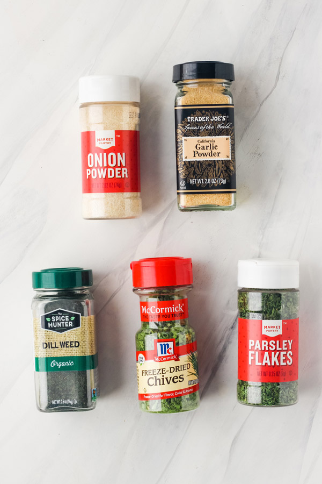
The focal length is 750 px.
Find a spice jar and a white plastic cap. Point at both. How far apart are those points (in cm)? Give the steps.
Spice jar: at (165, 336), depth ≈ 54.3 cm
White plastic cap: at (268, 273), depth ≈ 54.1 cm
Difference across the image ≈ 8.7 cm
Depth difference = 54.3 − 54.1 = 0.2 cm
Total distance = √(difference across the image² + depth difference²) = √(8.7² + 0.2²) = 8.7 cm
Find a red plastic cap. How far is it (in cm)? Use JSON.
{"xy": [161, 272], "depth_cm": 54.2}
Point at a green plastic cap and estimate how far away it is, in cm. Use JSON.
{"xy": [62, 278], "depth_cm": 54.5}
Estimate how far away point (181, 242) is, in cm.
58.7
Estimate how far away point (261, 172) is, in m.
0.585
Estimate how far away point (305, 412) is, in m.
0.585
